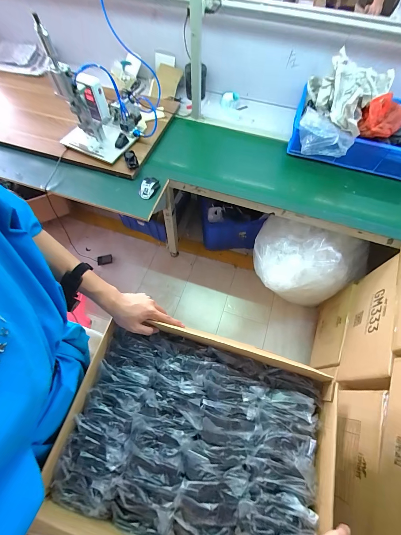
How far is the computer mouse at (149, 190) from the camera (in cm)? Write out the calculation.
Endpoints: (148, 177), (148, 199)
Real size ≈ 9.9 cm
Size in pixels = 199 - 177 = 22 px
Focal length ≈ 250 px
Distance = focal length × real size / size in pixels = 250 × 9.9 / 22 = 112.5 cm
